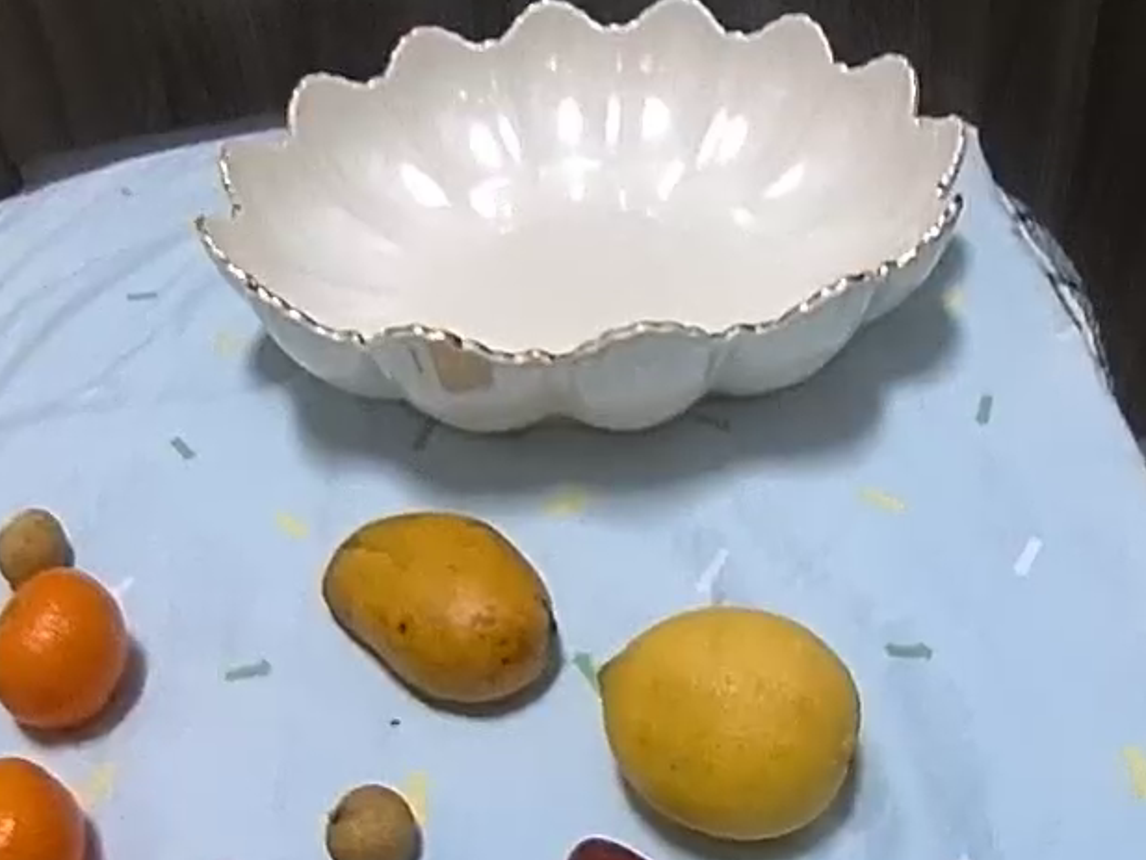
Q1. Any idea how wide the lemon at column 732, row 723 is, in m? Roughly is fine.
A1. Just about 0.06 m.

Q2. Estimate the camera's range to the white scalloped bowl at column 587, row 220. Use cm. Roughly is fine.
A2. Around 48 cm.

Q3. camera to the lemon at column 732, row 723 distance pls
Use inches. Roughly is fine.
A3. 10 in from the camera.

